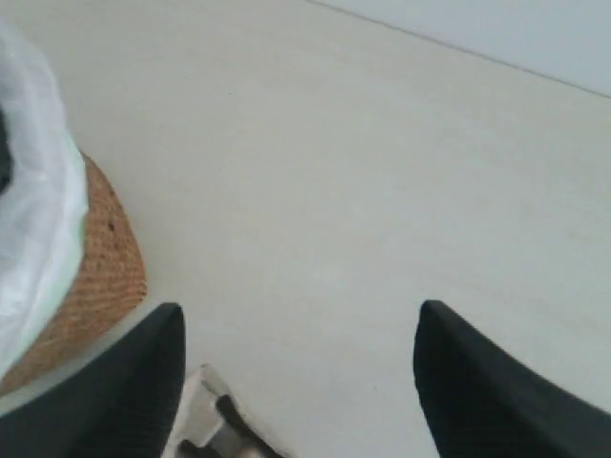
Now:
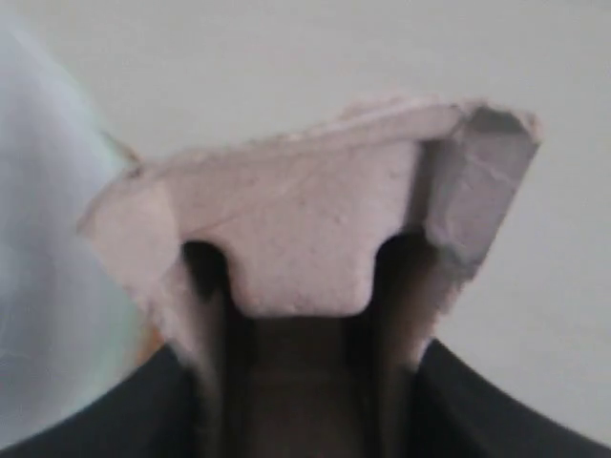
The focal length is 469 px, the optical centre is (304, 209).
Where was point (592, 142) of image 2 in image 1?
[391, 110]
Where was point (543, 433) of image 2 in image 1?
on the gripper
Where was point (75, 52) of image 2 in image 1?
out of view
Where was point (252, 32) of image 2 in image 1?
out of view
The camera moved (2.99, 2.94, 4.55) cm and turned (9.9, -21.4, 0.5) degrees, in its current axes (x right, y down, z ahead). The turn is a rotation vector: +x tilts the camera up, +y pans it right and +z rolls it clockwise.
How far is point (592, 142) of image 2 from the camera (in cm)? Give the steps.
Same point in image 1: (391, 110)
Lens distortion: small
Without the rotation = (391, 110) rotated by (-9.9, 21.4, -0.5) degrees = (591, 183)
Parallax in y = 183 − 142 = 41 px
Pixels from centre = 183 − 209 = -26 px
Depth = (focal length × move down − pixels from centre × move ahead) / parallax = (469 × 2.94 − (-26) × 4.55) / 41 = (1378.86 − (-118.3)) / 41 = 1497.16 / 41 = 36.5 cm
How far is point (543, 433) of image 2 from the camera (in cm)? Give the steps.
Same point in image 1: it moves with the camera, so can't triangulate
Depth by eye ≈ 6.5 cm
